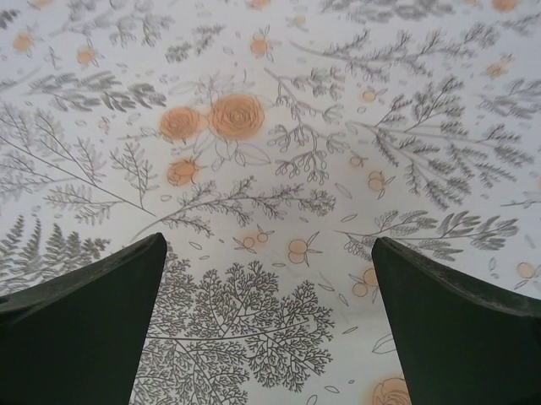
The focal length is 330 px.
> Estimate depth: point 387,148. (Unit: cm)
22.6cm.
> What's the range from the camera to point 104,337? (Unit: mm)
96mm.
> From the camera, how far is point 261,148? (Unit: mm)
229mm.
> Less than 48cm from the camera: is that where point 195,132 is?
Yep.
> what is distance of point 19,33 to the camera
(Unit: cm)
27.4cm.
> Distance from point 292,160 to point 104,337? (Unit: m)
0.158m.
